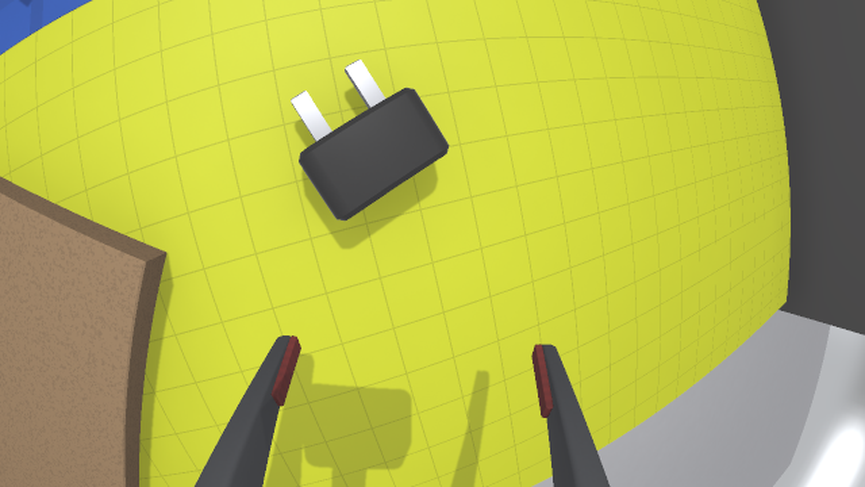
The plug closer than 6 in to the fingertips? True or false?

True

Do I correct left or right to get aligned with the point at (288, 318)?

Left

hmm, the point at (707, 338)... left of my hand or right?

Right

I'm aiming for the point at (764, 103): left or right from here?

Right

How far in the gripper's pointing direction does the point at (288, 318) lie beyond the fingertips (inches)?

Approx. 1.0 in

